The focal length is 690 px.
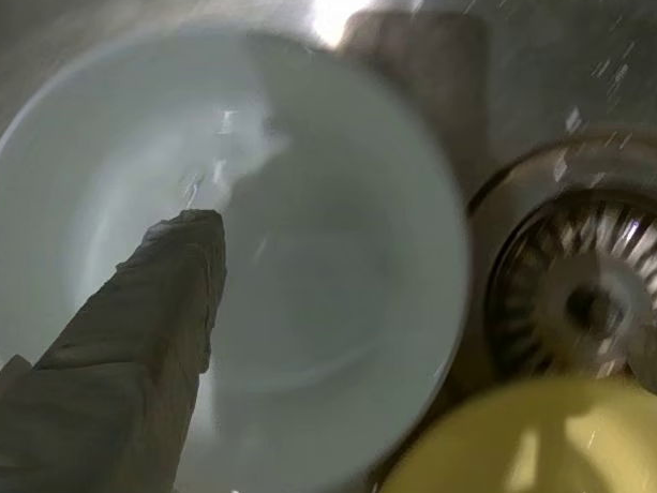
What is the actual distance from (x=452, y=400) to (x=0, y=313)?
0.14 metres

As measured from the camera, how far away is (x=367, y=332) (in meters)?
0.22

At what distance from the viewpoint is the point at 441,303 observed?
8.48 inches

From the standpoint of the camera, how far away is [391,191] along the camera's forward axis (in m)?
0.23

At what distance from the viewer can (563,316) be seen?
0.775 ft

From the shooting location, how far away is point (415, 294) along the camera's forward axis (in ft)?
0.72

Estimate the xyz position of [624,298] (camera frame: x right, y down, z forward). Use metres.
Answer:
(0.104, 0.018, 0.234)

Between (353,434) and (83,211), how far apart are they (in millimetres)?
108

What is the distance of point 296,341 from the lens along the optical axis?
0.22 metres

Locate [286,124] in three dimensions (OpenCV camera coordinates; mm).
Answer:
(-13, -39, 228)

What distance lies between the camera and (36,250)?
0.22m

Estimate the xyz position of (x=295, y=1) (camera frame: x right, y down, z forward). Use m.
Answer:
(-0.010, -0.079, 0.230)

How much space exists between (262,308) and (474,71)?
10.5cm

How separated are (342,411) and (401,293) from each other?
0.136 feet

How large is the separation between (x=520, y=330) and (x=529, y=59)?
0.303ft

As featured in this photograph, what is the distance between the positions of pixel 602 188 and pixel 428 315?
0.253 ft

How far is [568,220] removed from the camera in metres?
0.23

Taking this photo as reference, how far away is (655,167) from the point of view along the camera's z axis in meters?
0.23
